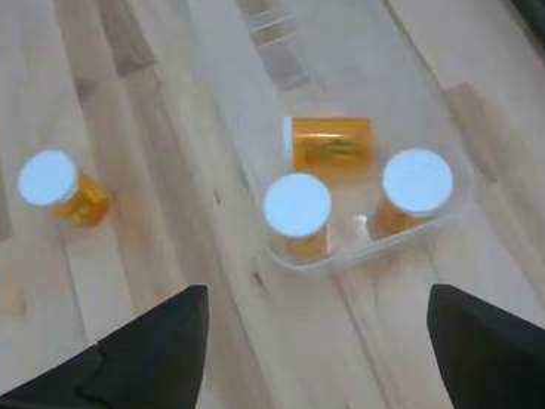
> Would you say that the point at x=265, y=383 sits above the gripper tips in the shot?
no
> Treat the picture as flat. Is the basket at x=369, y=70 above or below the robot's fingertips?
above
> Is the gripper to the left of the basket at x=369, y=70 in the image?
yes
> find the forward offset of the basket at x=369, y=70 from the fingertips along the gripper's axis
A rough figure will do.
approximately 14 inches
